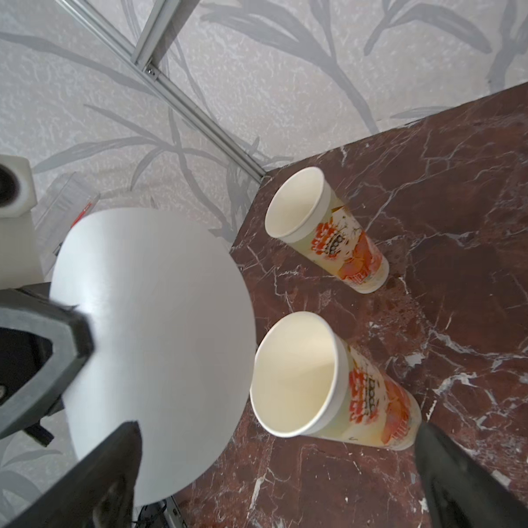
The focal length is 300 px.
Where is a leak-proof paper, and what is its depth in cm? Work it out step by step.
Position in the image: (155, 342)
Edges: (139, 207), (175, 492)
Span in pixels = √((175 − 139)² + (492 − 207)²) = 287 px
Physical span ≈ 11.5 cm
Depth = focal length × physical span / span in pixels = 300 × 11.5 / 287 = 12.0 cm
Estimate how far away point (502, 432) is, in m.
0.255
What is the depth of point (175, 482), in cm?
12.8
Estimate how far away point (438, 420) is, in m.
0.292
